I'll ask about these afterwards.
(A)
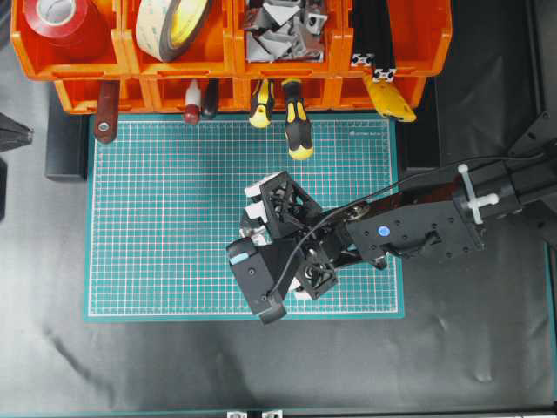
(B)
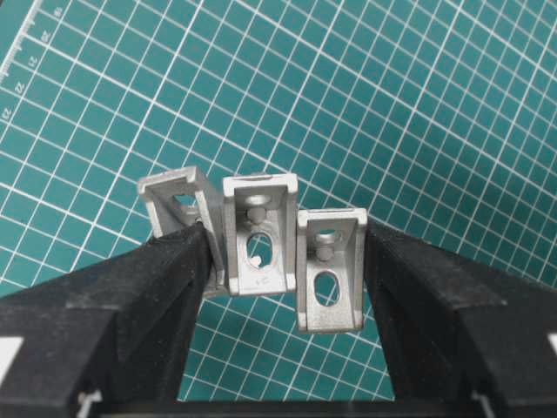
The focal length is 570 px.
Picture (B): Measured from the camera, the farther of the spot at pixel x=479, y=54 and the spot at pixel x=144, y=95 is the spot at pixel x=479, y=54.
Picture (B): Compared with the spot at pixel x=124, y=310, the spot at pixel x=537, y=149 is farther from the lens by 0.180 m.
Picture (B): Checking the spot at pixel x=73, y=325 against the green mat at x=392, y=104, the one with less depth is the spot at pixel x=73, y=325.
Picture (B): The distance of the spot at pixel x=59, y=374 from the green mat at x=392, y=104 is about 0.197 m.
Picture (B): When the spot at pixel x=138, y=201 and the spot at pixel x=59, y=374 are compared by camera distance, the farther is the spot at pixel x=138, y=201.
